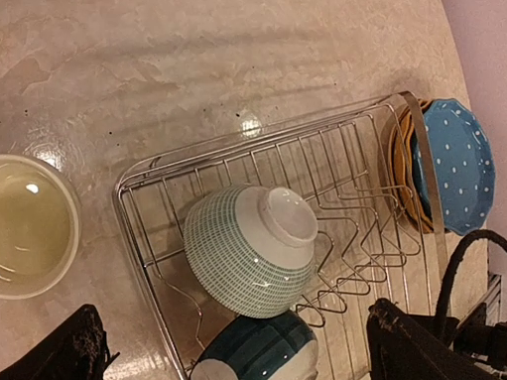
Suppose the image is cut in two down the middle and only the right piece is saved. Is the cream mug at (9,223) in the saved piece?
no
Gripper yanks the cream mug at (9,223) sideways, camera view: which way does it go, right or left?
right
